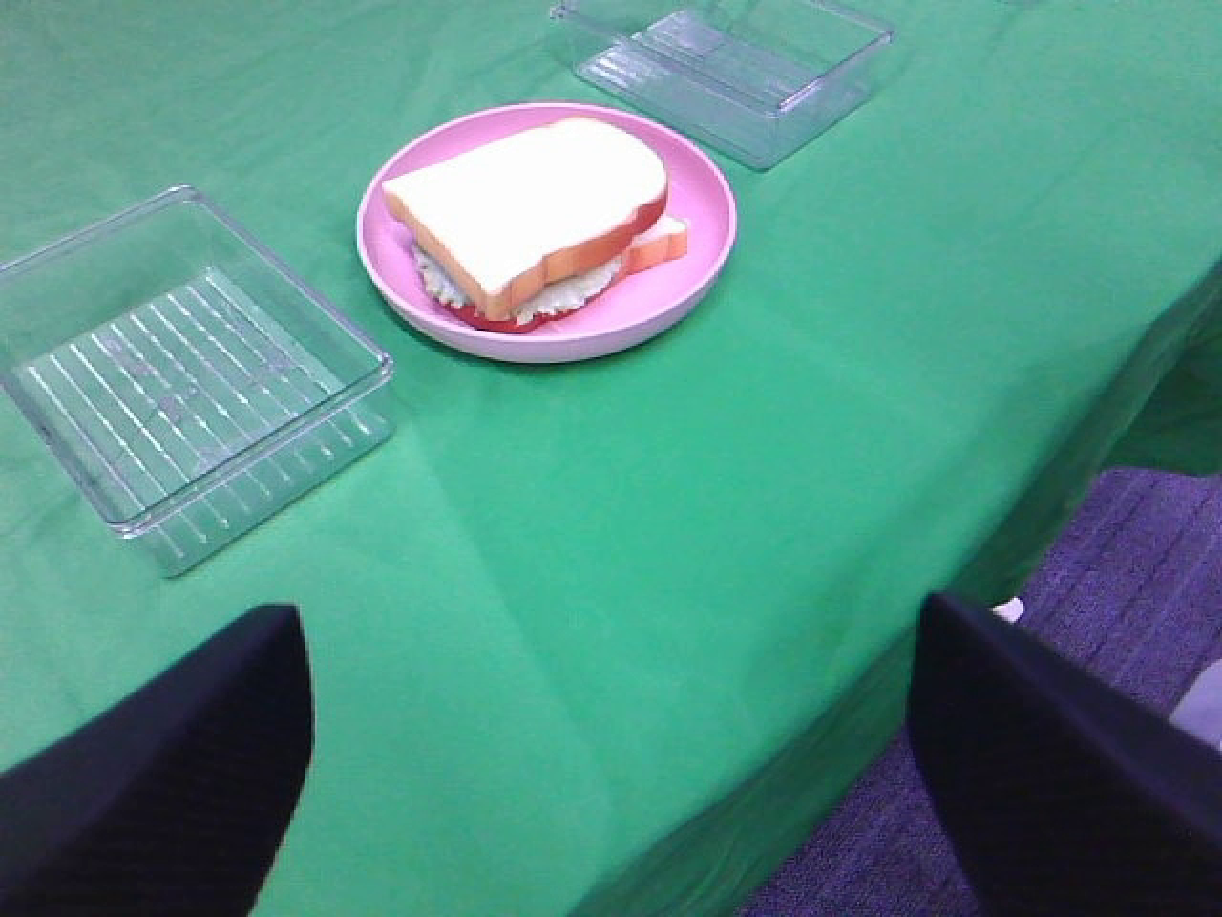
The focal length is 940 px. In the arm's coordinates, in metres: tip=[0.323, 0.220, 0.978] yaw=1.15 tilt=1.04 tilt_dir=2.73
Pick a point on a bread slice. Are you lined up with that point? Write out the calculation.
Bread slice: at (531, 209)
Going straight down, the gripper lands: below the picture
Error right in the picture ~ -0.038 m
Error up in the picture ~ 0.345 m
Picture right, in the arm's axes = (cos(yaw), sin(yaw)) = (cos(1.15), sin(1.15)) = (0.408, 0.913)
Picture up, in the arm's axes = (-sin(yaw), cos(yaw)) = (-0.913, 0.408)
Move = error right * picture right + error up * picture up = -0.038 * (0.408, 0.913) + 0.345 * (-0.913, 0.408) = (-0.330, 0.106) m
New position = tip + move = (0.323, 0.220) + (-0.330, 0.106) = (-0.007, 0.326) m
Distance to move = sqrt((-0.330)**2 + 0.106**2) = 0.347 m
Lined up (within 0.02 m)? 0.347 >= 0.02, so no
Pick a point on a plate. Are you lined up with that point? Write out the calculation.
Plate: at (655, 297)
Going straight down, the gripper lands: below the picture
Error right in the picture ~ 0.030 m
Error up in the picture ~ 0.325 m
Picture right, in the arm's axes = (cos(yaw), sin(yaw)) = (cos(1.15), sin(1.15)) = (0.408, 0.913)
Picture up, in the arm's axes = (-sin(yaw), cos(yaw)) = (-0.913, 0.408)
Move = error right * picture right + error up * picture up = 0.030 * (0.408, 0.913) + 0.325 * (-0.913, 0.408) = (-0.284, 0.160) m
New position = tip + move = (0.323, 0.220) + (-0.284, 0.160) = (0.039, 0.380) m
Distance to move = sqrt((-0.284)**2 + 0.160**2) = 0.326 m
Lined up (within 0.02 m)? 0.326 >= 0.02, so no
